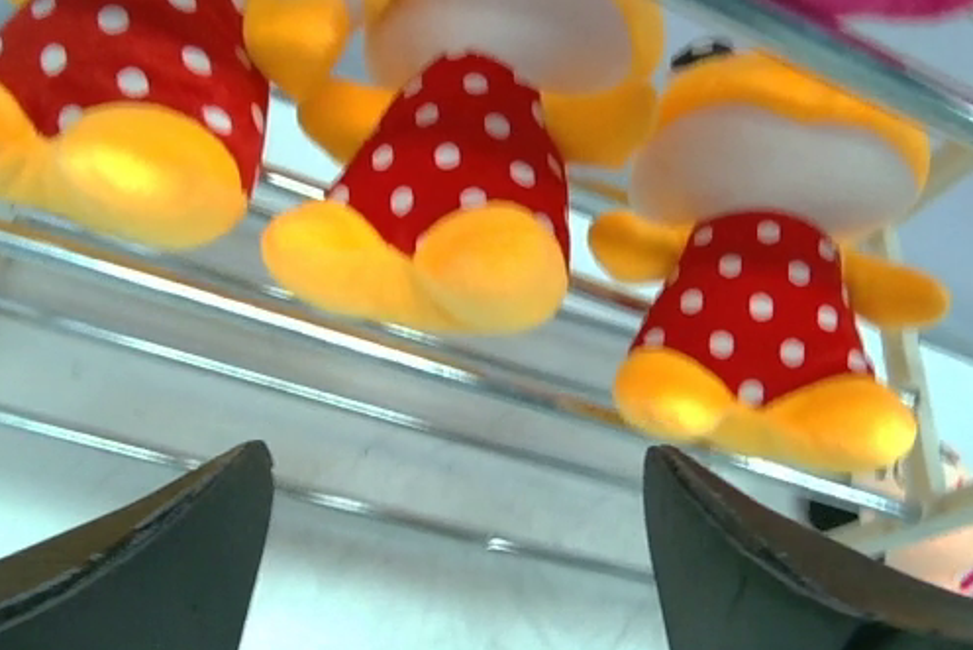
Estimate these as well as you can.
1. left or right for the yellow-orange toy at [768, 169]
right
2. Estimate how far from the lens the red dotted dress at [134, 22] is. [inches]
8.5
3. If the gripper were to line up with the red dotted dress at [134, 22], would it shift left or right?
left
4. Please estimate how far the yellow-orange toy at [768, 169] lies ahead of the gripper tips along its pointing axis. [inches]
6.1
